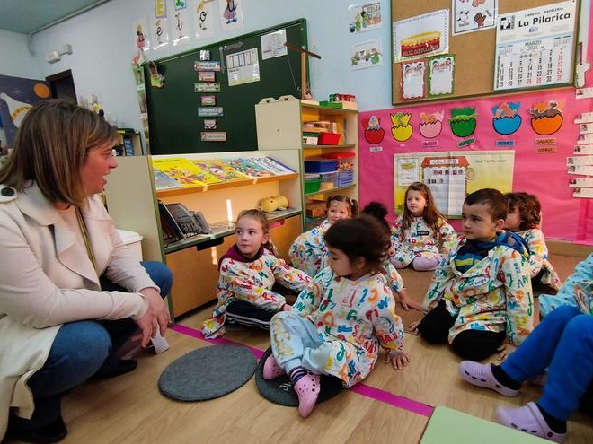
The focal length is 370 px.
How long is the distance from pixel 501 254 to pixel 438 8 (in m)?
2.31

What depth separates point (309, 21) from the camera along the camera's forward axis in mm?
3539

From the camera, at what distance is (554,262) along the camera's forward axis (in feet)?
8.43

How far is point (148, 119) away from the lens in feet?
16.6

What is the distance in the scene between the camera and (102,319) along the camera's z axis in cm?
134

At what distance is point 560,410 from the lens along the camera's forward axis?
1012 mm

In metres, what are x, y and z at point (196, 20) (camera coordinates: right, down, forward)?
(-1.12, -2.31, 4.31)

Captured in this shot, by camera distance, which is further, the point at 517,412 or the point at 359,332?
the point at 359,332

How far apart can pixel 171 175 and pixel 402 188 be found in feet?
6.92

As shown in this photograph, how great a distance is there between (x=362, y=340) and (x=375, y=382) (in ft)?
0.56

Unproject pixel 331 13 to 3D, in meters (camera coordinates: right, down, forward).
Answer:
(0.34, -1.95, 3.40)

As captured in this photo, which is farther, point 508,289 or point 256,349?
point 256,349

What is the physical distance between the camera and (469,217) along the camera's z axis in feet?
5.19

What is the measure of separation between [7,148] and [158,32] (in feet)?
9.12

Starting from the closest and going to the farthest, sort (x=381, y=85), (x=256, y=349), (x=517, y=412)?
(x=517, y=412)
(x=256, y=349)
(x=381, y=85)

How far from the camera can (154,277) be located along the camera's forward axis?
1.70m

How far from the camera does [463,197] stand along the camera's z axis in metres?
3.09

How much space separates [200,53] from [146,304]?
3.73 m

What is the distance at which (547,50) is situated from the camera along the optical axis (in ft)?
8.10

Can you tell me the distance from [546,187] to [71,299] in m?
3.09

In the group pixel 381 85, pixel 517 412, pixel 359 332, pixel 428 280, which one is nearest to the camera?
pixel 517 412

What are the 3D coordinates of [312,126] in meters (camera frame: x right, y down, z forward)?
(0.15, -0.82, 3.16)

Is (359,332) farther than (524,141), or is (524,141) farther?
(524,141)
